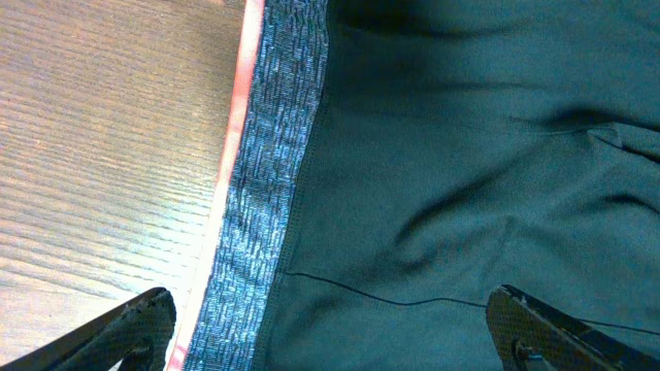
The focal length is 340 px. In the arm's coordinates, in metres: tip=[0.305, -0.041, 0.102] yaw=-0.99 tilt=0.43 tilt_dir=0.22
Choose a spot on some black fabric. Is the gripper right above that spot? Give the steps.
Black fabric: at (477, 184)
Spot straight below the gripper: (303, 230)
Error right in the picture ≈ 0.115 m
Error up in the picture ≈ 0.027 m
Picture right, in the arm's axes = (cos(yaw), sin(yaw)) = (cos(-0.99), sin(-0.99)) = (0.549, -0.836)
Picture up, in the arm's axes = (-sin(yaw), cos(yaw)) = (0.836, 0.549)
Move = error right · picture right + error up · picture up = 0.115 · (0.549, -0.836) + 0.027 · (0.836, 0.549) = (0.086, -0.081) m
Target = tip + move = (0.305, -0.041) + (0.086, -0.081) = (0.391, -0.122) m
Distance to move = √(0.086² + (-0.081)²) = 0.118 m
Lined up (within 0.02 m)? 0.118 ≥ 0.02, so no
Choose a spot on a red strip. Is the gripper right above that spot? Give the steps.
Red strip: at (253, 17)
Spot straight below the gripper: (303, 230)
Error right in the picture ≈ -0.029 m
Error up in the picture ≈ 0.123 m
Picture right, in the arm's axes = (cos(yaw), sin(yaw)) = (cos(-0.99), sin(-0.99)) = (0.549, -0.836)
Picture up, in the arm's axes = (-sin(yaw), cos(yaw)) = (0.836, 0.549)
Move = error right · picture right + error up · picture up = -0.029 · (0.549, -0.836) + 0.123 · (0.836, 0.549) = (0.087, 0.092) m
Target = tip + move = (0.305, -0.041) + (0.087, 0.092) = (0.392, 0.051) m
Distance to move = √(0.087² + 0.092²) = 0.127 m
Lined up (within 0.02 m)? 0.127 ≥ 0.02, so no
